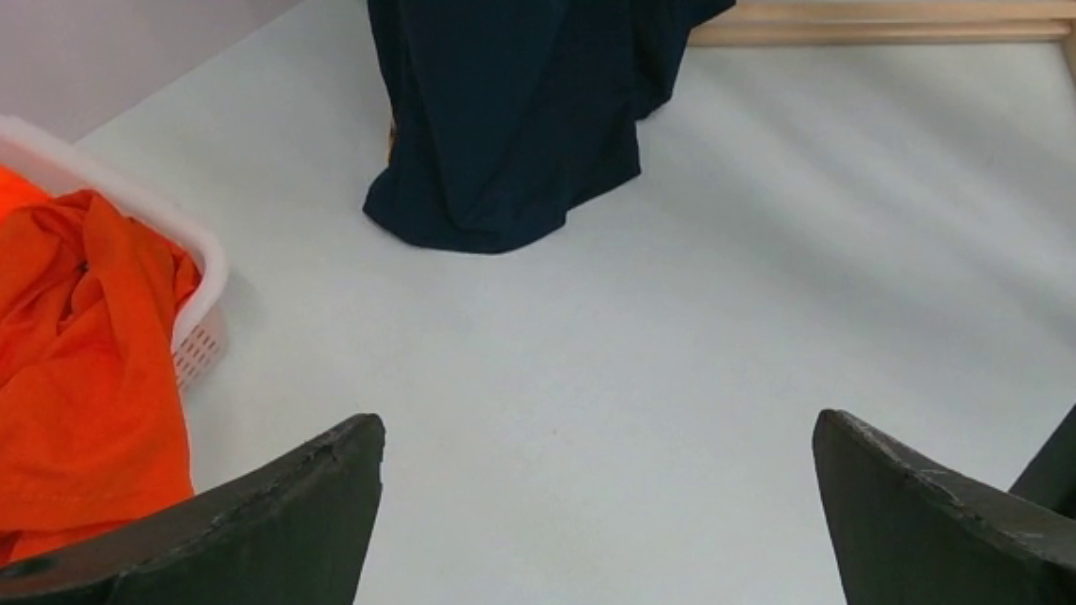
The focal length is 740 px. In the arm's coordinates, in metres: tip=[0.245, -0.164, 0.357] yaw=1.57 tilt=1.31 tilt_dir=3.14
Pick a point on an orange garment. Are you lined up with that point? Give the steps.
Orange garment: at (94, 288)
Where the gripper would land if lowered vertically: (599, 597)
Offset right in the picture: about -0.261 m
Offset up in the picture: about 0.138 m
Picture right, in the arm's axes = (cos(yaw), sin(yaw)) = (cos(1.57), sin(1.57)) = (0.001, 1.000)
Picture up, in the arm's axes = (-sin(yaw), cos(yaw)) = (-1.000, 0.001)
Move = offset right * picture right + offset up * picture up = -0.261 * (0.001, 1.000) + 0.138 * (-1.000, 0.001) = (-0.138, -0.261) m
New position = tip + move = (0.245, -0.164) + (-0.138, -0.261) = (0.107, -0.425) m
Distance to move = sqrt((-0.138)^2 + (-0.261)^2) = 0.295 m
Lined up (within 0.02 m)? 0.295 >= 0.02, so no
